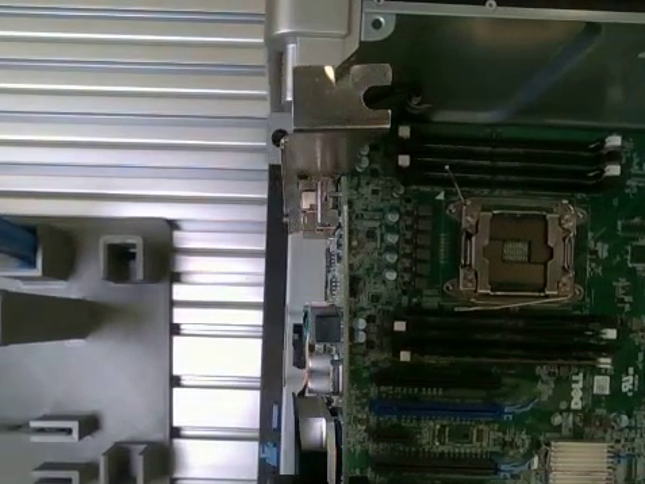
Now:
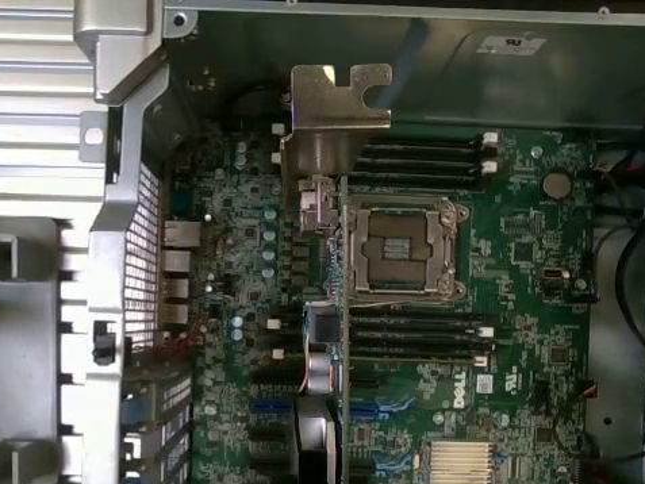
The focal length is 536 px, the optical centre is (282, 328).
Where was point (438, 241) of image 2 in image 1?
[558, 243]
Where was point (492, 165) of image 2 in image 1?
[616, 168]
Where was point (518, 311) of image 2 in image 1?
[635, 313]
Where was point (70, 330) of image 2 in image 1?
[180, 332]
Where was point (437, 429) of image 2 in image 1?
[555, 429]
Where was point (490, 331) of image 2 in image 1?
[613, 333]
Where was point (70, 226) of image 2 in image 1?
[179, 227]
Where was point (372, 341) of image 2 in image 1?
[490, 342]
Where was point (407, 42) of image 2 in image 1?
[570, 46]
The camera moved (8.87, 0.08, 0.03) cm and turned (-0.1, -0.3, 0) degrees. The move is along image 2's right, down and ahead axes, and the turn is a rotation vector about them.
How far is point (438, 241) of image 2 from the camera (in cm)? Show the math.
Match in image 1: (558, 243)
Lens distortion: small
With the camera's turn undone = (558, 243) rotated by (0.1, 0.3, 0) degrees = (562, 242)
Parallax in x = 562 - 438 = 124 px
Pixels from centre = 562 - 282 = 280 px
Depth = (focal length * move right - pixels from centre * move ahead) / parallax = (536 * 8.87 - 280 * 0.03) / 124 = (4754.32 - 8.4) / 124 = 4745.92 / 124 = 38.3 cm
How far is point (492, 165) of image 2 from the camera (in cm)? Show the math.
Match in image 1: (616, 168)
Lens distortion: small
With the camera's turn undone = (616, 168) rotated by (0.1, 0.3, 0) degrees = (620, 166)
Parallax in x = 620 - 492 = 128 px
Pixels from centre = 620 - 282 = 338 px
Depth = (focal length * move right - pixels from centre * move ahead) / parallax = (536 * 8.87 - 338 * 0.03) / 128 = (4754.32 - 10.14) / 128 = 4744.18 / 128 = 37.1 cm
